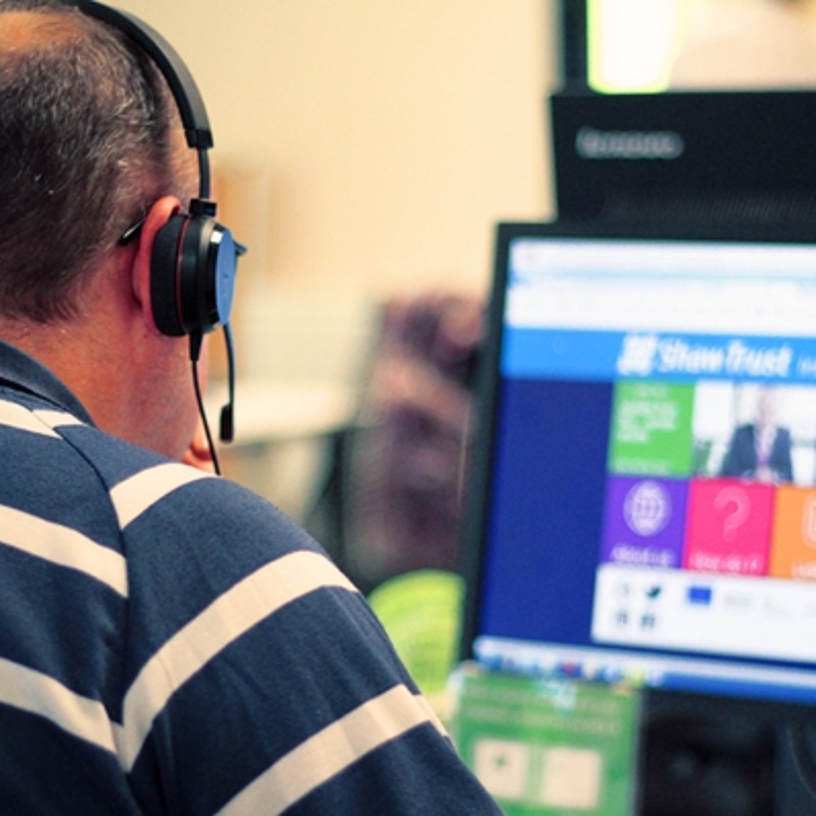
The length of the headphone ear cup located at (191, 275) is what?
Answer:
roughly 6.2 cm
